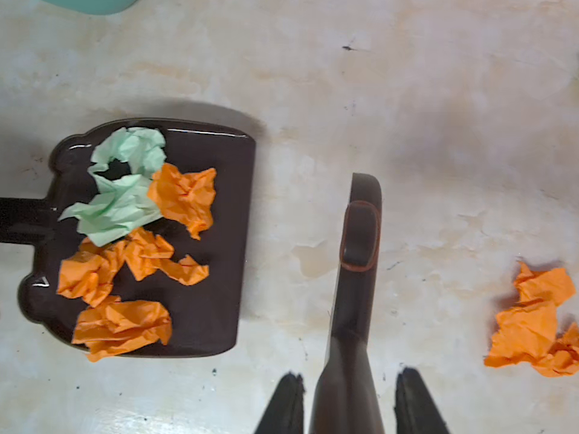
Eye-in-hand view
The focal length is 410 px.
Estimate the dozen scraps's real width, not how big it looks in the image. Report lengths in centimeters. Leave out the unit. 3.8
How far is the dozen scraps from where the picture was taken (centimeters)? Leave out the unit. 28.8
